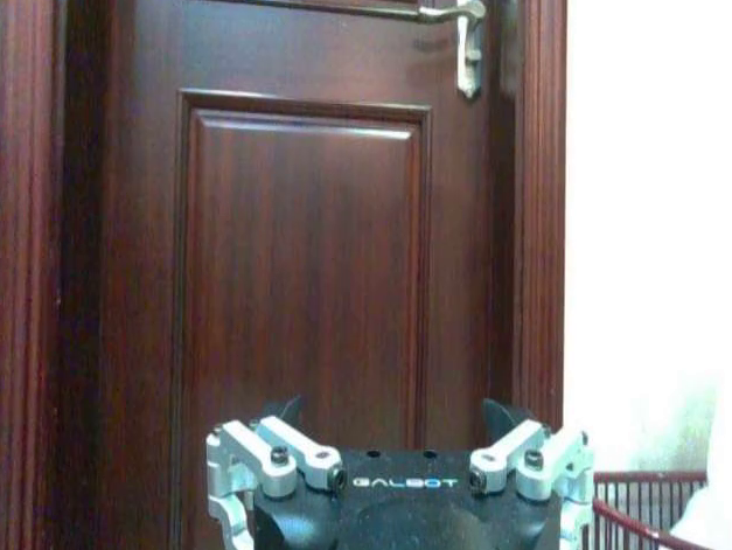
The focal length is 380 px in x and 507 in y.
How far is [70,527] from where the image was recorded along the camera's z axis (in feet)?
1.854

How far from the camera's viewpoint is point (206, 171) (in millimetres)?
654

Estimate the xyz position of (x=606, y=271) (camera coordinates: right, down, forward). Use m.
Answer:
(0.394, -0.004, 0.606)

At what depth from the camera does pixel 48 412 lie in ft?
1.716

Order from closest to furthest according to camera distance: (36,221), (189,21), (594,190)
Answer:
(36,221)
(594,190)
(189,21)

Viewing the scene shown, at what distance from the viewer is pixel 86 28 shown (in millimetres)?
591

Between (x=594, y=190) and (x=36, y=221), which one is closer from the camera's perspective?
(x=36, y=221)

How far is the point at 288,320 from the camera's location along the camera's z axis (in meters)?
0.662

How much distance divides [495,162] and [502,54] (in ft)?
0.461

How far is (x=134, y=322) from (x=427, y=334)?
1.636 ft

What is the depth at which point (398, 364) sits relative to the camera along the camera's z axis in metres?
0.677

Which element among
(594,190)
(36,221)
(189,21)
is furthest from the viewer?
(189,21)

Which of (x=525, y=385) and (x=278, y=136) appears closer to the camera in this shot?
(x=525, y=385)

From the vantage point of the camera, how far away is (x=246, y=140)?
0.662 m

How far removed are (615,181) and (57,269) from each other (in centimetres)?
85.6

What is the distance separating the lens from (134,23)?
2.125 feet

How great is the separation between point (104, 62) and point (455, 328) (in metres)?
0.680

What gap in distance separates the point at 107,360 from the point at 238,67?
42.8 centimetres

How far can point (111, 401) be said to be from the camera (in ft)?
2.052

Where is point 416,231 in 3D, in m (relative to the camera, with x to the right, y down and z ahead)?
(0.092, -0.059, 0.685)

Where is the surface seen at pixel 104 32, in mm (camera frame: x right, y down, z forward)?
(-425, -297, 628)

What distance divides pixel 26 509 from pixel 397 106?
70.8 centimetres
